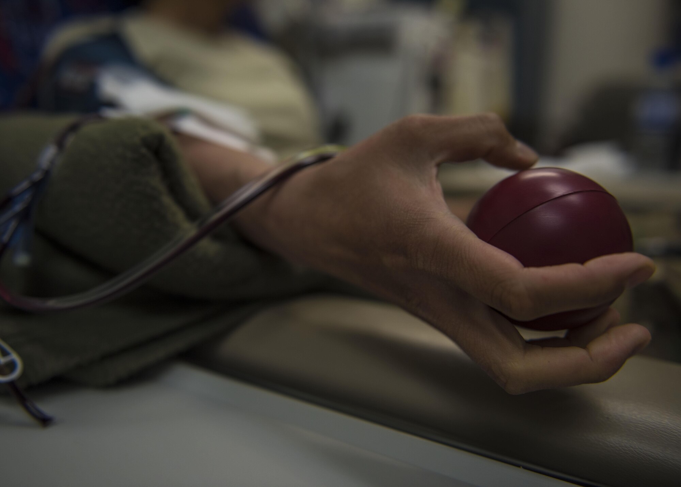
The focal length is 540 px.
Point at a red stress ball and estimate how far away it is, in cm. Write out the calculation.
Pixel: (552, 226)
Opposite edges: (489, 189), (630, 251)
Size in pixels = √((630 − 489)² + (251 − 189)²) = 154 px
Actual size ≈ 6.4 cm
Distance = focal length × actual size / size in pixels = 540 × 6.4 / 154 = 22.4 cm
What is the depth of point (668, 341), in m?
0.326
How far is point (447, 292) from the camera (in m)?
0.233
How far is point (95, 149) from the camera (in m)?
0.294
